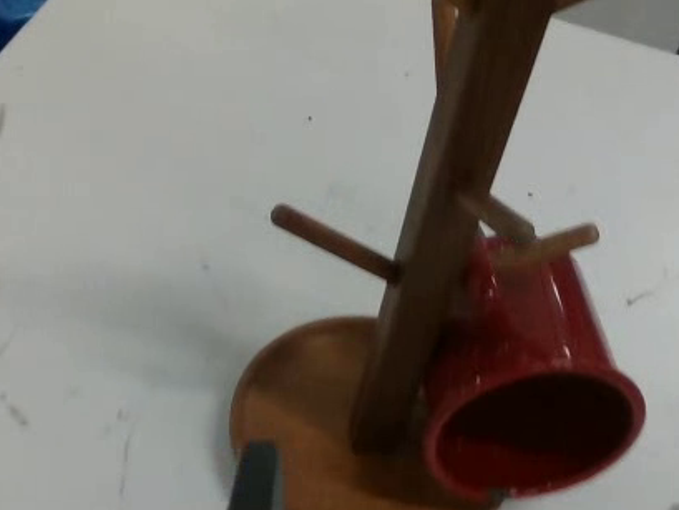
**Question:** Counting items across the picture from one side, which side, right or left, should you count from for the brown wooden mug tree @ (331, 391) to be counted after the red mug @ (533, 409)?
1. left
2. right
**Answer:** 2. right

**Question:** If the photo were rotated 180 degrees, would the brown wooden mug tree @ (331, 391) be to the right or left of the red mug @ (533, 409)?
1. right
2. left
**Answer:** 1. right

